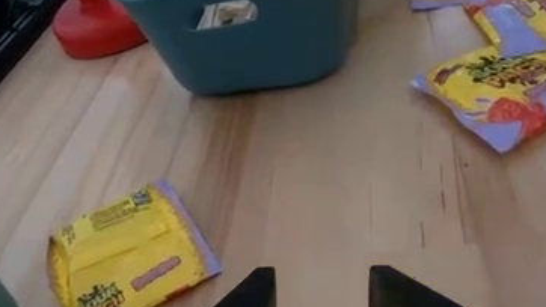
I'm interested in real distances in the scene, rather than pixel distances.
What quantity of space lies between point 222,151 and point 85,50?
22.7cm

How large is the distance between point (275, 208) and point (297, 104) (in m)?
0.086

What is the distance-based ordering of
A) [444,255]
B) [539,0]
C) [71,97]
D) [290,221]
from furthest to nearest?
[71,97], [539,0], [290,221], [444,255]

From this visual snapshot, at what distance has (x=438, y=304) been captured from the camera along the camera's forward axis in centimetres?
8.1

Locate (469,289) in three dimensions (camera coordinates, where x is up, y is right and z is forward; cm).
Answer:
(-5.2, 7.5, 18.2)

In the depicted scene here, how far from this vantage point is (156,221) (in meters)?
0.249

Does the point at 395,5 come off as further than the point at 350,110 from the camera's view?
Yes

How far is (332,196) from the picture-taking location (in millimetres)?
239

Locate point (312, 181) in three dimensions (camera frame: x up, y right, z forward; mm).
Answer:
(-15, 20, 251)

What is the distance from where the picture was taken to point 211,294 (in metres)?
0.214

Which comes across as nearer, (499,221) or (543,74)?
(499,221)

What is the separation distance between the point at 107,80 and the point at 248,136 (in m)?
0.172

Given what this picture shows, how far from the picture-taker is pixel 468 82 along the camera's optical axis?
0.261 m

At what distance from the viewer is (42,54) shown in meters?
0.494

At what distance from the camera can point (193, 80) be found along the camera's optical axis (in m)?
0.327

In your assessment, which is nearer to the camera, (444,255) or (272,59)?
(444,255)

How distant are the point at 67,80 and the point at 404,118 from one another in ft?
0.999

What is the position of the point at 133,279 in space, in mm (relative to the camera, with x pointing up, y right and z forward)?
(-59, -65, 223)

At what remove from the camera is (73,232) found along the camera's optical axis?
25.0 centimetres

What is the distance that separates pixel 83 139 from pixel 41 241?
0.313 ft

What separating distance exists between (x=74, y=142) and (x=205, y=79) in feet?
0.358

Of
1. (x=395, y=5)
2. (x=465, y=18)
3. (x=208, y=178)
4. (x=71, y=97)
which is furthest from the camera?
(x=71, y=97)

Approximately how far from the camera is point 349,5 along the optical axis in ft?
1.018
